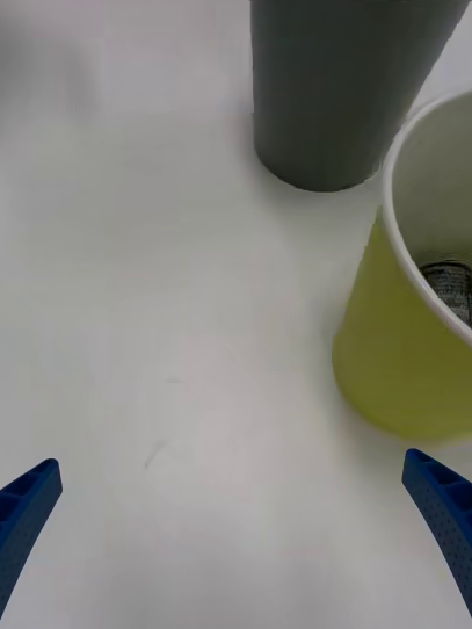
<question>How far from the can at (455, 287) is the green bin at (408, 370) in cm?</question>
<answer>12.9 centimeters</answer>
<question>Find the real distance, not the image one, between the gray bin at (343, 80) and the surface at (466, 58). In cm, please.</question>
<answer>38.1 centimeters</answer>
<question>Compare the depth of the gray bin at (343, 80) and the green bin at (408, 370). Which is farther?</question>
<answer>the gray bin</answer>
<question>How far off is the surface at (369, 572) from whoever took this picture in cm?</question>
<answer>36.4 centimeters</answer>
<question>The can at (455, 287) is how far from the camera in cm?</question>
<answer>37.8 centimeters</answer>
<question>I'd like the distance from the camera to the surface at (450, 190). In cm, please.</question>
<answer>34.9 centimeters</answer>
